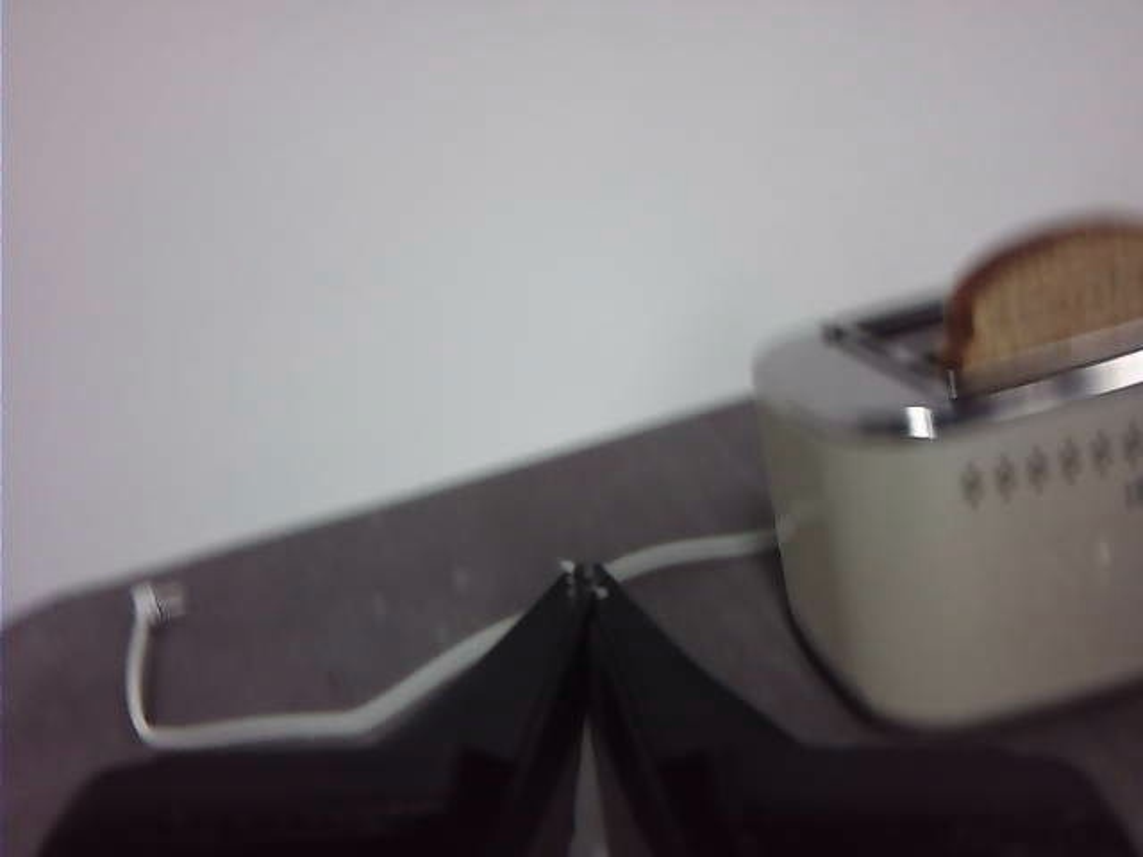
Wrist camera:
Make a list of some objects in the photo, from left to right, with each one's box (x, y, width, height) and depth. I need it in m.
white power cord: [125, 530, 652, 220], 0.669 m
cream toaster: [754, 300, 389, 427], 0.334 m
bread slice: [941, 220, 202, 155], 0.336 m

